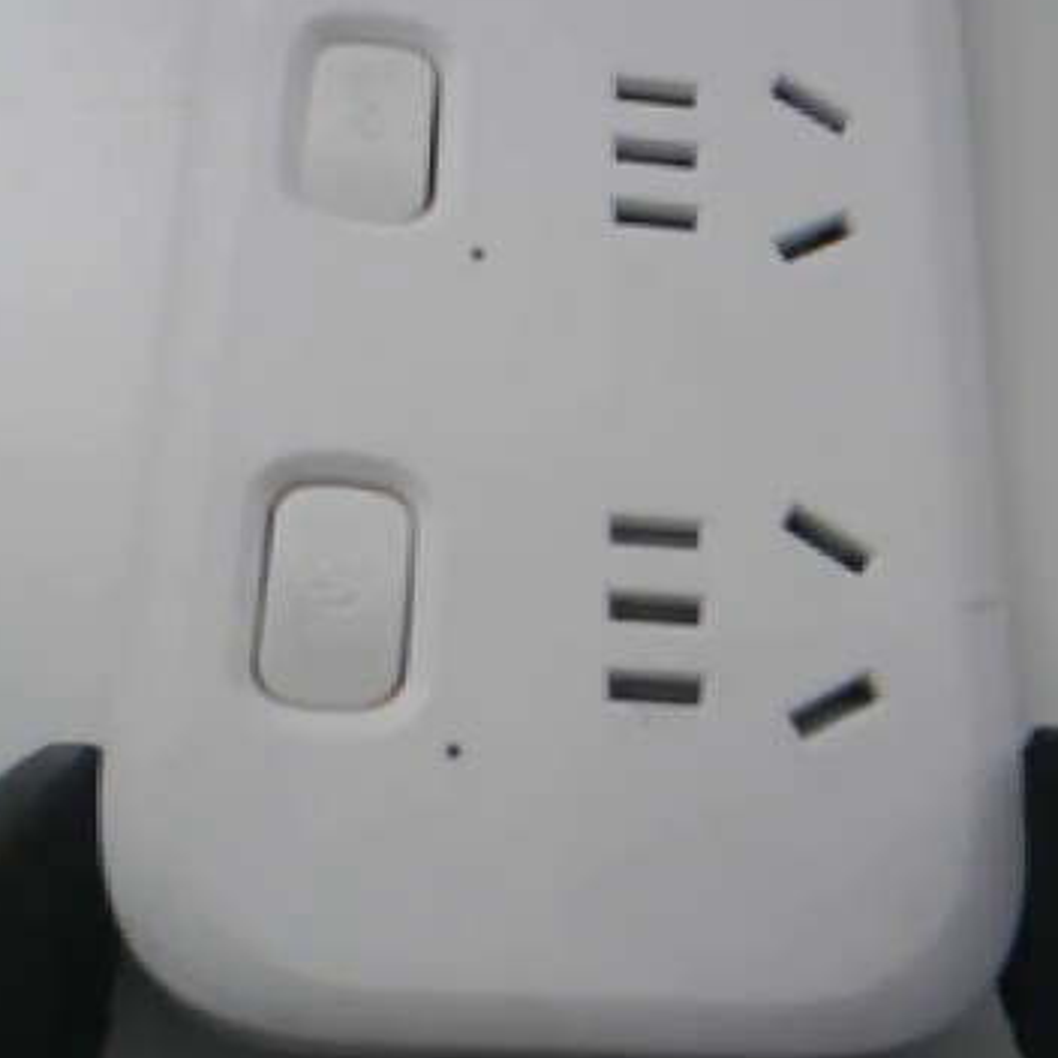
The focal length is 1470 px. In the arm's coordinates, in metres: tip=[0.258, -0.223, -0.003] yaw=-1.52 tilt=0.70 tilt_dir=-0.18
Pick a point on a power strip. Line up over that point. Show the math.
Power strip: at (569, 695)
Going straight down, the gripper lands at: (568, 904)
Gap right in the picture ≈ -0.002 m
Gap up in the picture ≈ 0.015 m
Picture right, in the arm's axes = (cos(yaw), sin(yaw)) = (cos(-1.52), sin(-1.52)) = (0.051, -0.999)
Picture up, in the arm's axes = (-sin(yaw), cos(yaw)) = (0.999, 0.051)
Move = gap right × picture right + gap up × picture up = -0.002 × (0.051, -0.999) + 0.015 × (0.999, 0.051) = (0.015, 0.003) m
Goal = tip + move = (0.258, -0.223) + (0.015, 0.003) = (0.273, -0.220) m
Length of the move = √(0.015² + 0.003²) = 0.015 m
Lined up to begin with (within 0.02 m)? 0.015 < 0.02, so yes
